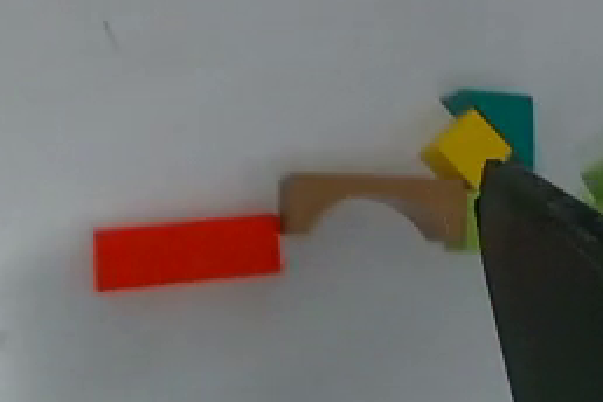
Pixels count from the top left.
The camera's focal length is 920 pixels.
- To approach the red bar block at (x=244, y=244) from the side facing the yellow cube at (x=473, y=143), do I come in from the right or left, in the camera view?
(A) left
(B) right
- B
- If a bug swapped left and right in a detector, which object would it wrongly call the right one, the yellow cube at (x=473, y=143) or the red bar block at (x=244, y=244)?
(A) the red bar block
(B) the yellow cube
- A
- If the image is read out row by row starting from the top, is the yellow cube at (x=473, y=143) reached before the red bar block at (x=244, y=244)?
(A) yes
(B) no
- A
